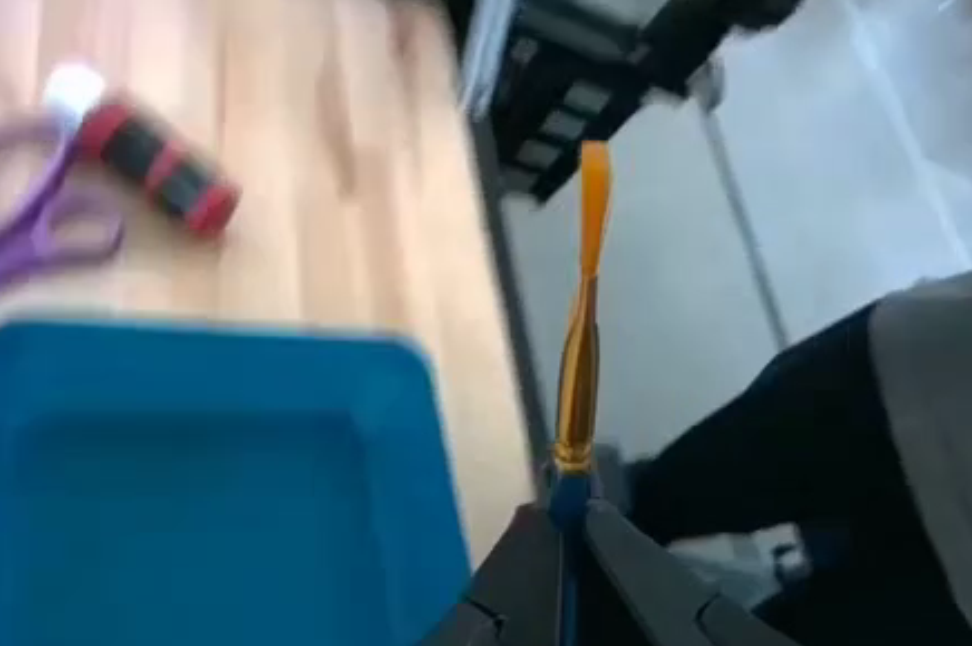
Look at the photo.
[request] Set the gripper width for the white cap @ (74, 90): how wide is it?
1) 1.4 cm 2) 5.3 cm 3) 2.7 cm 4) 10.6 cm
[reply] 3) 2.7 cm
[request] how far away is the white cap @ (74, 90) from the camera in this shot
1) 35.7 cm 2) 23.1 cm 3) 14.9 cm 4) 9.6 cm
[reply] 1) 35.7 cm
